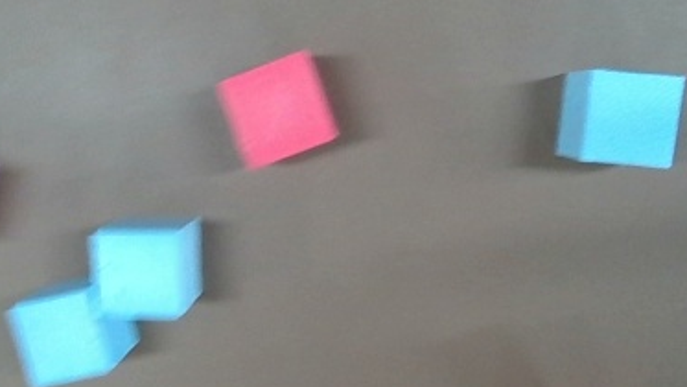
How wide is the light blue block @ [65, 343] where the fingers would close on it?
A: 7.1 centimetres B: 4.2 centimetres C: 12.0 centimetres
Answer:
A
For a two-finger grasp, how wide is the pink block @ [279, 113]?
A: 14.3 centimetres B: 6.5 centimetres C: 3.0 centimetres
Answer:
B
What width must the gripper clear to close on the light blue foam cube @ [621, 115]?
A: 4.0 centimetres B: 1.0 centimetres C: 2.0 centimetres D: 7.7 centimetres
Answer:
D
